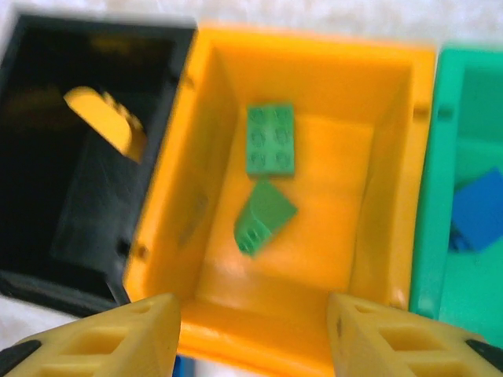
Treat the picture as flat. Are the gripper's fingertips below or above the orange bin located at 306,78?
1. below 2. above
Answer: 1.
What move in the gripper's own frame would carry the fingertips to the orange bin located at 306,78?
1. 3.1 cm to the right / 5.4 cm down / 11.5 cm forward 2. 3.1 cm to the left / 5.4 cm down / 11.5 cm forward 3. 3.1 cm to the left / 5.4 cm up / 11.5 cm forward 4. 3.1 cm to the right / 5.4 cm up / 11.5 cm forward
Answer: 4.
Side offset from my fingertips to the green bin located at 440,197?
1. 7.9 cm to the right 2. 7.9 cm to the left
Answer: 1.
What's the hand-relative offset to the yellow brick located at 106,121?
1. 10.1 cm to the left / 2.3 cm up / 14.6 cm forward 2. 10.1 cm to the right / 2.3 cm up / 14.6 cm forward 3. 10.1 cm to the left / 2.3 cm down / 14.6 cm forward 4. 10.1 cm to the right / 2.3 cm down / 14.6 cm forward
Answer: 1.
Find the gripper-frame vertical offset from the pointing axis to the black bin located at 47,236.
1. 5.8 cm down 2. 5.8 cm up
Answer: 1.
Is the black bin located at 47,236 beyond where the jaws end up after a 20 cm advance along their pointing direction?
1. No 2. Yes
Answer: 1.
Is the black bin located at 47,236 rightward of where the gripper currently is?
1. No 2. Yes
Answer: 1.
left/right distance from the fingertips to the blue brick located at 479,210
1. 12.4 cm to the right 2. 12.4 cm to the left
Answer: 1.
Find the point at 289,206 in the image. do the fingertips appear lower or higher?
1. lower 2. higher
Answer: 1.
